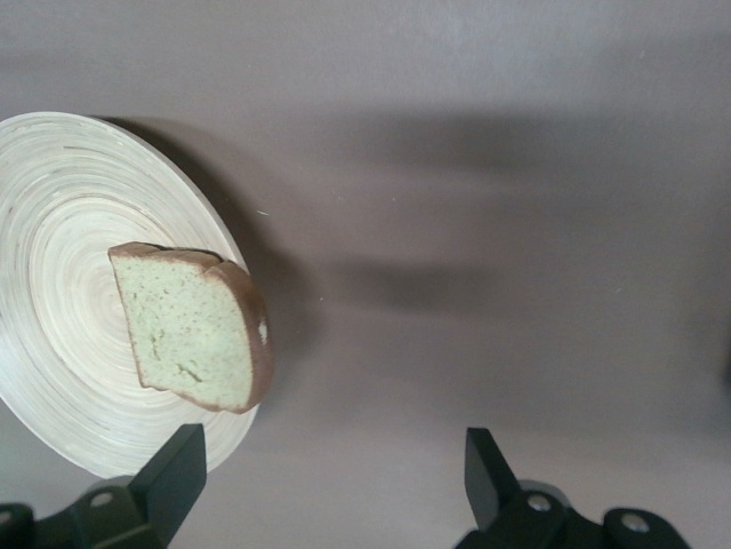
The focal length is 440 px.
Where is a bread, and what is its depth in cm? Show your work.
Location: (194, 305)
Edge pixels: (178, 249), (218, 410)
Size in pixels = sqrt((218 - 178)^2 + (410 - 249)^2) = 166 px
True size ≈ 12.5 cm
Depth = focal length * true size / size in pixels = 440 * 12.5 / 166 = 33.1 cm
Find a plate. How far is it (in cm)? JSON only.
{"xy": [87, 189], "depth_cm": 33.3}
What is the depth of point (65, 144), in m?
0.312
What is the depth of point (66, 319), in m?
0.401
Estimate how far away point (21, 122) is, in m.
0.310
